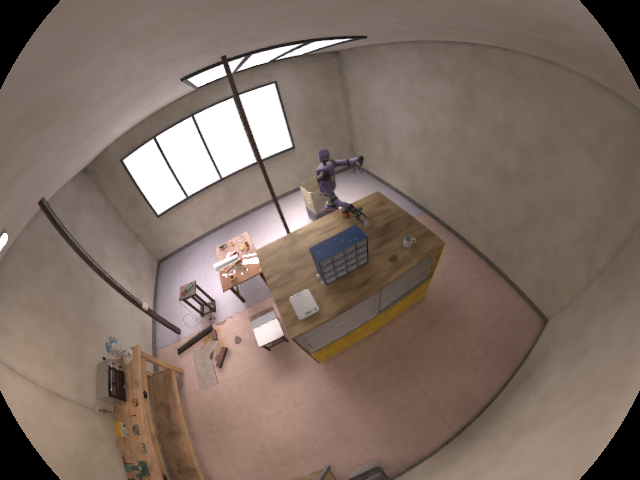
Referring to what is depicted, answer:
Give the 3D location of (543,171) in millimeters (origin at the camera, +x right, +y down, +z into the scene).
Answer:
(2183, -669, 1170)

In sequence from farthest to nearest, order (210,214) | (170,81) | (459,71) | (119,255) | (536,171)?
(210,214), (119,255), (459,71), (536,171), (170,81)

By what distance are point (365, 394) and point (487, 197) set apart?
104.98 inches

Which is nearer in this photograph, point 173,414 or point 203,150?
point 173,414

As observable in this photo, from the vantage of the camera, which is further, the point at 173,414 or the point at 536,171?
the point at 173,414

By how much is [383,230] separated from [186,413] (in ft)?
10.812

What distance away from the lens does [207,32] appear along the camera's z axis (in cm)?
44.0

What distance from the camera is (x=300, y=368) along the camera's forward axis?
2079mm

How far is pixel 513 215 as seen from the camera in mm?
1746

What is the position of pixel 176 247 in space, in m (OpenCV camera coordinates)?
(-3.088, 0.161, 3.867)

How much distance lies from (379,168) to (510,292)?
3.233 m

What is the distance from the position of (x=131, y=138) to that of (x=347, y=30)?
11.598 feet

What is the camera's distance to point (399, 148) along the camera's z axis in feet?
10.345

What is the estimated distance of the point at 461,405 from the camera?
1.373 metres

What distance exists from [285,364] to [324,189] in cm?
198.2

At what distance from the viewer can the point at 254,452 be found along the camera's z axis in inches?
54.99

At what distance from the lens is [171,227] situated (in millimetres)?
3570

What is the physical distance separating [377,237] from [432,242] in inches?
19.84

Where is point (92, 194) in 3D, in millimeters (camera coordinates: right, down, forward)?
(-3894, -779, 2076)

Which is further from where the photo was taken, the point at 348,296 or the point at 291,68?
the point at 291,68

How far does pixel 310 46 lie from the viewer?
171.0 cm

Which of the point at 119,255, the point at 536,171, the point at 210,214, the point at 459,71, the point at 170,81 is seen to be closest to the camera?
the point at 170,81

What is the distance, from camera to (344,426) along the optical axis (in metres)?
1.547
